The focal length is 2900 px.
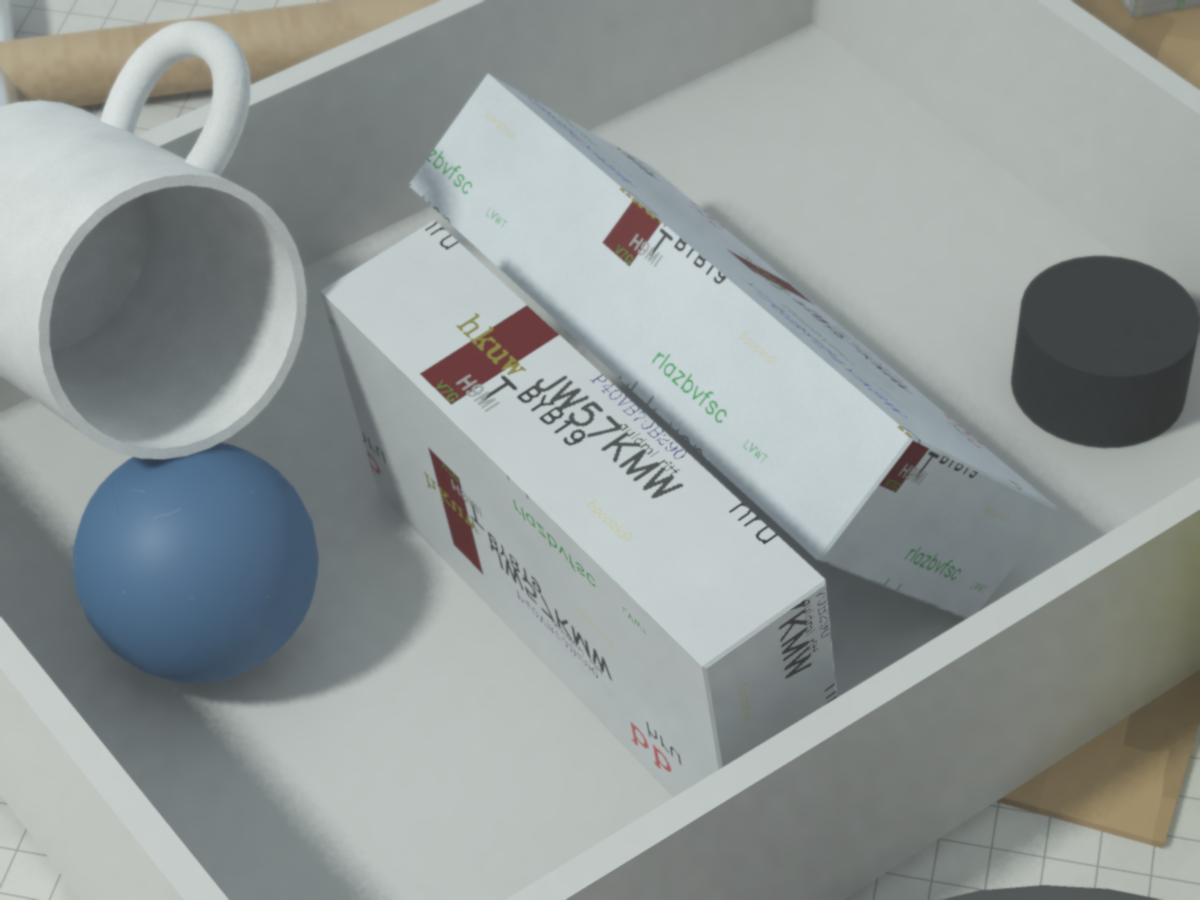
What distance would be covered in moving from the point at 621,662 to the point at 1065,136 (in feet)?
0.904

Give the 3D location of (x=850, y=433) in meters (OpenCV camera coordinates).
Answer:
(0.065, -0.004, 0.754)

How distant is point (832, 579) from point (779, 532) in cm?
2.4

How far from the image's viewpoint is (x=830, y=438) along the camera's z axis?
757mm

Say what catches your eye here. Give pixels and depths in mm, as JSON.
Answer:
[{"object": "box", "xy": [733, 355], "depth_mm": 780}, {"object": "cap", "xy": [1104, 351], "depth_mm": 857}]

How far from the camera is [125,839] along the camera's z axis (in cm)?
69.0

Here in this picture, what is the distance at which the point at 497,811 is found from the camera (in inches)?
30.58

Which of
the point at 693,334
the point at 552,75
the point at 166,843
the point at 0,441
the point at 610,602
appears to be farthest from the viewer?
the point at 552,75

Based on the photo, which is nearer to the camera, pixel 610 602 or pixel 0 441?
pixel 610 602

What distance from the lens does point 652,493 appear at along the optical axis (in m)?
0.733

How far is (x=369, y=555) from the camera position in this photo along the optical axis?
84.2cm

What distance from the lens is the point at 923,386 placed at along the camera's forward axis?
0.891m

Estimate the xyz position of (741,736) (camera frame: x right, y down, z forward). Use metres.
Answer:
(0.036, 0.072, 0.728)

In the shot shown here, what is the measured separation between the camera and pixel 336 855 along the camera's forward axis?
2.516ft

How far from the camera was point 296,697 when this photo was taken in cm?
80.5

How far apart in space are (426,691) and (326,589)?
49 mm

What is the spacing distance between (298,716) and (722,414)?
14.4cm

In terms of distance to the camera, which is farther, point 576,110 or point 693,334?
point 576,110
